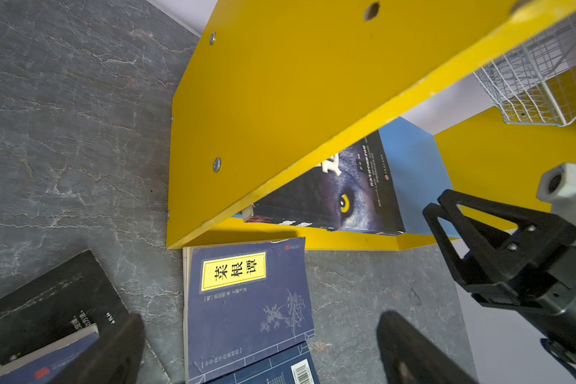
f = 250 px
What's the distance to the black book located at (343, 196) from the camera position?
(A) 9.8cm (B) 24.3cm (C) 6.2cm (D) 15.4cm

B

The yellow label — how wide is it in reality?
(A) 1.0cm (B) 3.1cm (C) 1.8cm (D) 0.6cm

B

